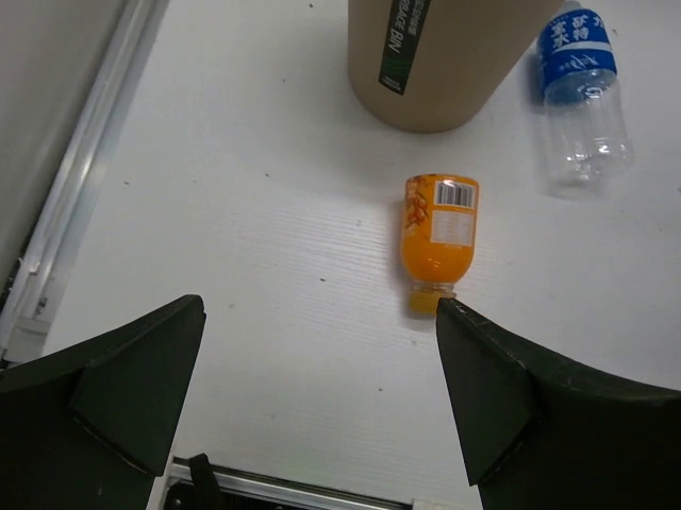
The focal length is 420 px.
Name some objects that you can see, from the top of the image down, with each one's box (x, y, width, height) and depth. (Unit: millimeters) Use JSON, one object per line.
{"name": "beige trash bin", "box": [348, 0, 214, 133], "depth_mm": 323}
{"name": "clear plastic bottle", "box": [537, 1, 96, 189], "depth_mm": 433}
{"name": "orange bottle", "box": [401, 174, 78, 139], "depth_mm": 337}

